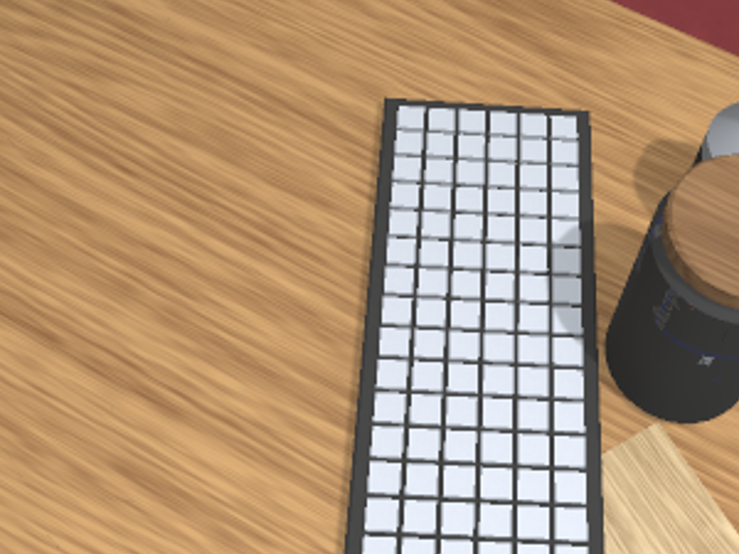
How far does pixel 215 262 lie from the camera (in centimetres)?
63.0

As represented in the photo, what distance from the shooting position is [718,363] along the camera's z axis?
498 mm

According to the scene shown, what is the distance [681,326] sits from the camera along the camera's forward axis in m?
0.48

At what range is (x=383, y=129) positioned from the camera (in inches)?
25.84

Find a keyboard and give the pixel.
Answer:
(476, 486)

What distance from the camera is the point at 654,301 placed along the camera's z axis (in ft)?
1.62

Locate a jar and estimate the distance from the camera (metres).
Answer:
[718,286], 0.449 metres

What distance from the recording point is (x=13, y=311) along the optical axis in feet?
2.03

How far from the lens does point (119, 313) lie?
61.6cm

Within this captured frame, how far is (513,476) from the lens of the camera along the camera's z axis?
21.64 inches
